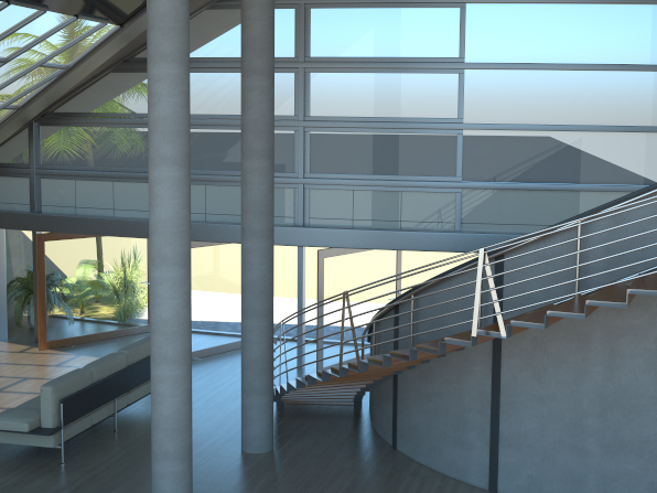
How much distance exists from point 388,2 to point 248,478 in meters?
7.42

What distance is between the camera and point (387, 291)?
16328mm

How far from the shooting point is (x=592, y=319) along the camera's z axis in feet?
31.0

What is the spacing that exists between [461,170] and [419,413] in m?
4.69

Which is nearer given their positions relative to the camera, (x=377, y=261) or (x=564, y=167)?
(x=564, y=167)

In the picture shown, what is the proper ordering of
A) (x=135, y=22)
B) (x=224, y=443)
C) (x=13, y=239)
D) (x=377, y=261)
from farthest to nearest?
1. (x=13, y=239)
2. (x=377, y=261)
3. (x=135, y=22)
4. (x=224, y=443)

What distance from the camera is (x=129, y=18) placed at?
14195 mm

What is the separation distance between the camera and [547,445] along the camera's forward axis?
986 cm

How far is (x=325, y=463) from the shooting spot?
11.2 meters

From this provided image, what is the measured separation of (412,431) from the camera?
11327mm

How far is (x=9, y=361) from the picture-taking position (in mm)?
16064

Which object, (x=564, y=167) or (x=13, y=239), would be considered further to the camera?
(x=13, y=239)

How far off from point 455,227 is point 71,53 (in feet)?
20.4

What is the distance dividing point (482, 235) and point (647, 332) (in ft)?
17.5

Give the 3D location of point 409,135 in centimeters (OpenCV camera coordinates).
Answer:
(123, -169, 1474)

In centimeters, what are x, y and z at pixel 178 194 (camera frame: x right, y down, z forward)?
(-137, -47, 902)

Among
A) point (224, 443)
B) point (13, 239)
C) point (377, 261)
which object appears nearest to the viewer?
point (224, 443)

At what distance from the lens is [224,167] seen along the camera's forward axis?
15.6 meters

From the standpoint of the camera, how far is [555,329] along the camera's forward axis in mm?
9680

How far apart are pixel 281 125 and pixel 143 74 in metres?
2.55

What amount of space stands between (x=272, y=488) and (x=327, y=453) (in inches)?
48.1

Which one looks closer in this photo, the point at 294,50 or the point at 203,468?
the point at 203,468

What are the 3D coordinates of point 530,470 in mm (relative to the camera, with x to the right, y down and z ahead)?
(2085, 2306, 9997)
